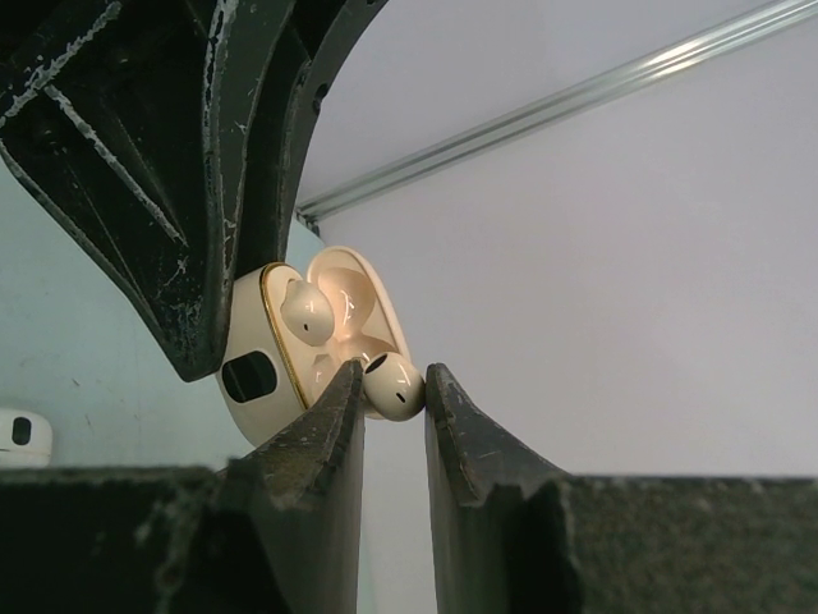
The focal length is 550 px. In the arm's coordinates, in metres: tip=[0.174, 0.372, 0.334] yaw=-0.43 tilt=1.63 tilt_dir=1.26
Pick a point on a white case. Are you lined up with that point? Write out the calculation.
White case: pixel (5, 436)
Where the gripper would land if lowered straight down: (394, 373)
Offset right in the image: about 0.049 m (measured parallel to the ground, though from here the point appears left of the landing spot)
Offset up in the image: about 0.099 m (measured parallel to the ground, though from here the point appears below the landing spot)
Image right, in the arm's axes = (cos(yaw), sin(yaw)) = (cos(-0.43), sin(-0.43)) = (0.909, -0.417)
Image up, in the arm's axes = (-sin(yaw), cos(yaw)) = (0.417, 0.909)
Move = offset right * image right + offset up * image up = 0.049 * (0.909, -0.417) + 0.099 * (0.417, 0.909) = (0.086, 0.070) m
Goal = tip + move = (0.174, 0.372) + (0.086, 0.070) = (0.260, 0.442) m
Distance to move = sqrt(0.086^2 + 0.070^2) = 0.111 m
Lined up (within 0.02 m)? 0.111 >= 0.02, so no
